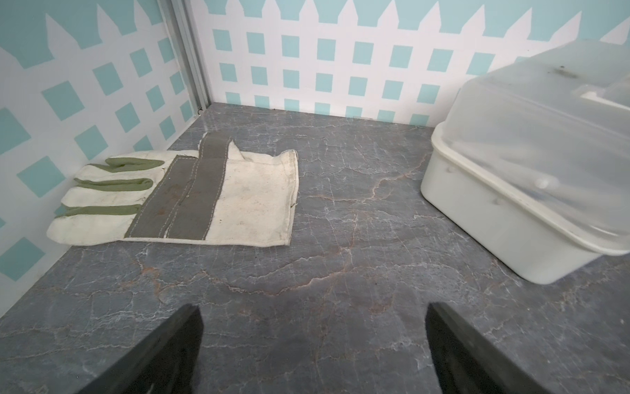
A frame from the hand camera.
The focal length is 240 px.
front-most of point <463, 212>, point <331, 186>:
Point <463, 212>
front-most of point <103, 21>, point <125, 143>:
Point <103, 21>
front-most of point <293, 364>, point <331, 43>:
Point <293, 364>
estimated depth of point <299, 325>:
186 mm
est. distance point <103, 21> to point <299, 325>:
390 mm
